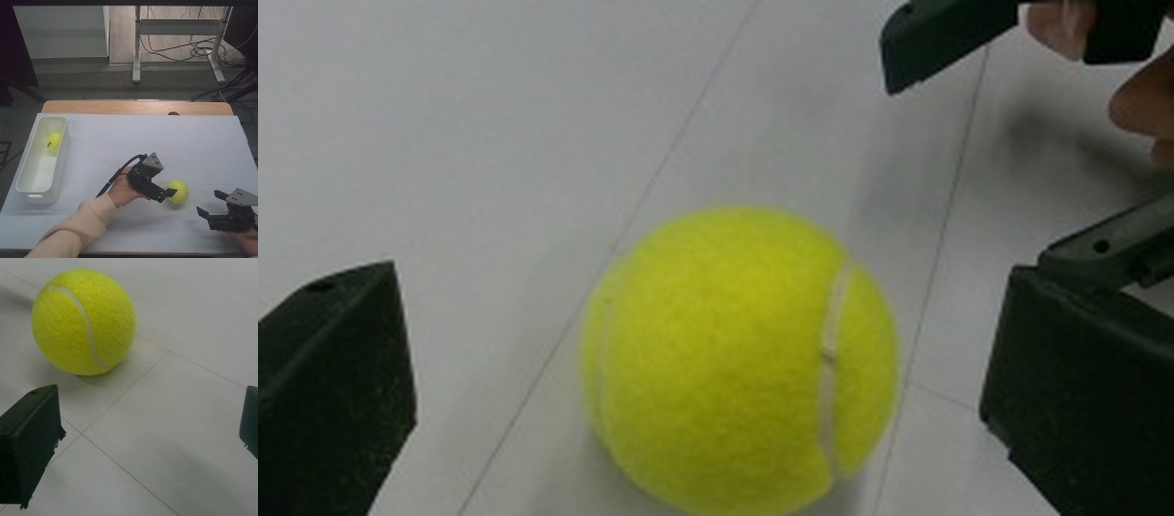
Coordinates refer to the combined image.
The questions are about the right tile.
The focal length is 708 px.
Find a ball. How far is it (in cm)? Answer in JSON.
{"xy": [740, 365], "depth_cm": 12.2}
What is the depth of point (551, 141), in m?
0.225
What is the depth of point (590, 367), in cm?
14.4
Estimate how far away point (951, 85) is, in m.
0.277
